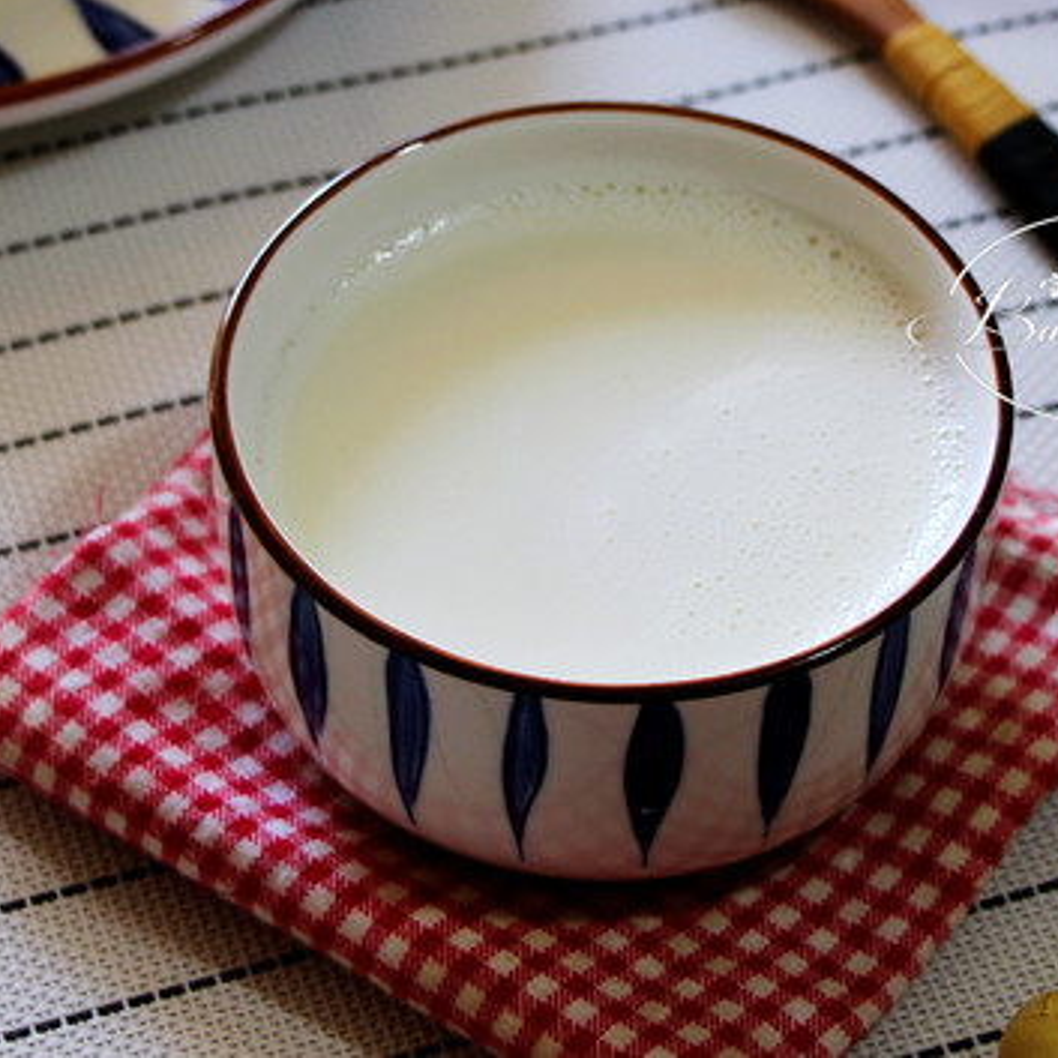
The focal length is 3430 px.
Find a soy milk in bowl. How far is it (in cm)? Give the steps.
Location: (606, 484)
Opposite edges: (235, 490), (996, 478)
Span in the image = sqrt((996 - 235)**2 + (490 - 478)**2) = 761 px
Actual span ~ 11.1 cm
Depth = focal length * actual span / span in the image = 3430 * 11.1 / 761 = 50.0 cm
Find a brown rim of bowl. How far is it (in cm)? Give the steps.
Location: (561, 684)
Opposite edges: (208, 421), (1011, 451)
Span in the image = sqrt((1011 - 208)**2 + (451 - 421)**2) = 804 px
Actual span ~ 11.1 cm
Depth = focal length * actual span / span in the image = 3430 * 11.1 / 804 = 47.4 cm
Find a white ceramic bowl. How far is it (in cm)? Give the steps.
Location: (576, 729)
Opposite edges: (523, 112), (648, 873)
Span in the image = sqrt((648 - 523)**2 + (873 - 112)**2) = 771 px
Actual span ~ 10.7 cm
Depth = focal length * actual span / span in the image = 3430 * 10.7 / 771 = 47.6 cm
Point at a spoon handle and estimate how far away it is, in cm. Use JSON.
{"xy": [1032, 166], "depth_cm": 61.6}
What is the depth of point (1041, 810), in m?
0.53
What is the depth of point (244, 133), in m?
0.64
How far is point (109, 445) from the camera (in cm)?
58.3
